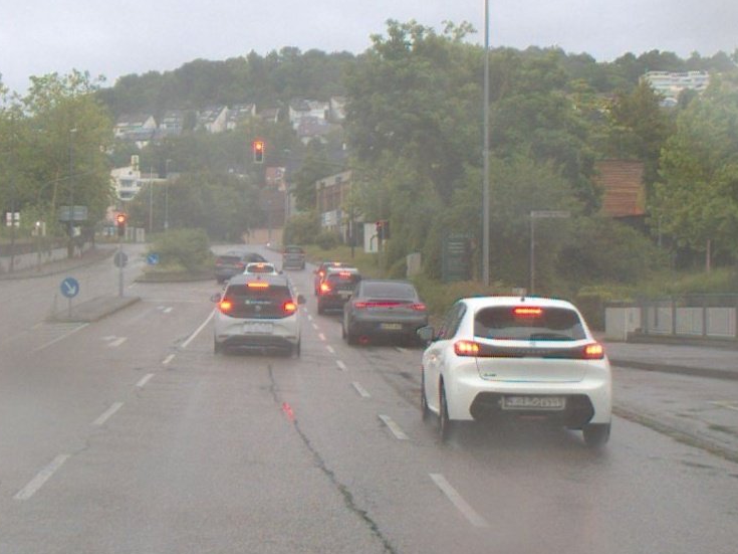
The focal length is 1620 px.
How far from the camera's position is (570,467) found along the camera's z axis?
14439 mm

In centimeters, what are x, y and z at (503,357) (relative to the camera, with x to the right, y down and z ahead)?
(130, 74, 1600)

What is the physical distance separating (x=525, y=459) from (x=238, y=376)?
10.5 meters

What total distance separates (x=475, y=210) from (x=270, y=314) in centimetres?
2054

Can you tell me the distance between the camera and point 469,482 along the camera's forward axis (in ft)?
42.6

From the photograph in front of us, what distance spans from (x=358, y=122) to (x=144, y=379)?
3762cm

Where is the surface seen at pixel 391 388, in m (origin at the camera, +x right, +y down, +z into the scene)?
(0.30, 1.50, 23.02)

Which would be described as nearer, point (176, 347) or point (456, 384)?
point (456, 384)

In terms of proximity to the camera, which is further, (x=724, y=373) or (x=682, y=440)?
(x=724, y=373)

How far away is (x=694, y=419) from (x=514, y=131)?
4038 cm

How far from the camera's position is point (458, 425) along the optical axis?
1603cm

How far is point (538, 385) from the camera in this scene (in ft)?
52.2

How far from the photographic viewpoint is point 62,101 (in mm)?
47269

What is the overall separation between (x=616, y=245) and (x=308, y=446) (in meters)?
58.9

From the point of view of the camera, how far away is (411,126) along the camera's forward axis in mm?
59868

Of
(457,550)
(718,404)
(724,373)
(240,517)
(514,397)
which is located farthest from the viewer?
(724,373)

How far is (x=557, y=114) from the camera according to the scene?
5908 cm

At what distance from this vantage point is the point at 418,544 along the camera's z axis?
9890mm

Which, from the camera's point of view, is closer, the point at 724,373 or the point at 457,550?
the point at 457,550

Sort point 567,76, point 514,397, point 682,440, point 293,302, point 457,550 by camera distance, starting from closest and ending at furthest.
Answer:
1. point 457,550
2. point 514,397
3. point 682,440
4. point 293,302
5. point 567,76

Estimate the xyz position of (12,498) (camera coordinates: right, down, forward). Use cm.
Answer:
(-253, 150, 1133)

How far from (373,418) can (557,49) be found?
44.4 m

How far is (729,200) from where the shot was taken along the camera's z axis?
64064 millimetres
